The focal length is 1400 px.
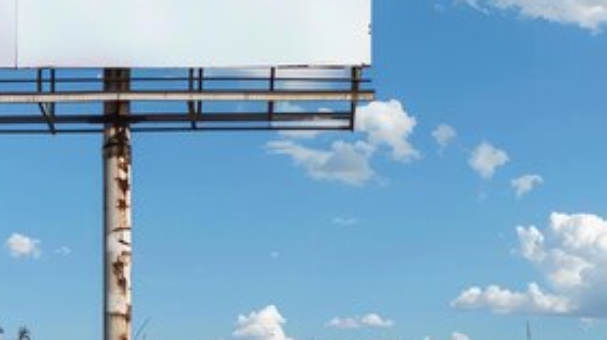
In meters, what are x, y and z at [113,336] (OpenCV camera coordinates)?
(-2.53, 2.23, 18.82)

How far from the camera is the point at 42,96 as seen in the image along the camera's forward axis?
751 inches

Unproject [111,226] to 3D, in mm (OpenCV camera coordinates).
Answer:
(-2579, 756, 18917)

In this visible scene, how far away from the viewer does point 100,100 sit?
1913 centimetres

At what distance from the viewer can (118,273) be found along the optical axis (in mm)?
18810

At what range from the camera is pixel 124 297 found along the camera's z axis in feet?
61.9

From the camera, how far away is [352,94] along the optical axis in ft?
62.2

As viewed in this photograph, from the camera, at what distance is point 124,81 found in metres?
19.3

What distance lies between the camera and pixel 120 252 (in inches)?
743

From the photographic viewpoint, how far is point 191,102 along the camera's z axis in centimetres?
1932

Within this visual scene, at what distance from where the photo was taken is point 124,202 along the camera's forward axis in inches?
747
